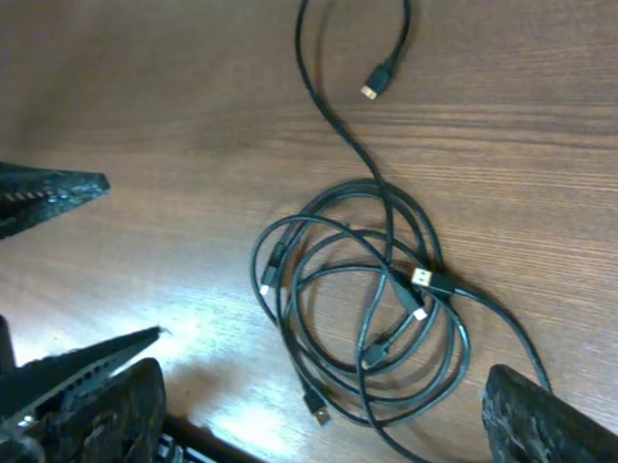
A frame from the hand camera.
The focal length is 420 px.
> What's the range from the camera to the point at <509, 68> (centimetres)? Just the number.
30.5
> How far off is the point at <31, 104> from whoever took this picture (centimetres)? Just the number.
72.9
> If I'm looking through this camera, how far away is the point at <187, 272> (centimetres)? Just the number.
48.9
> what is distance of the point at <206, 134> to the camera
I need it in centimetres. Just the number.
48.3
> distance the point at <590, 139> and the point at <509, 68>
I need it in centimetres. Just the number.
7.9
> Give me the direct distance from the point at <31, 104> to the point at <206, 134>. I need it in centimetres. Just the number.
44.6
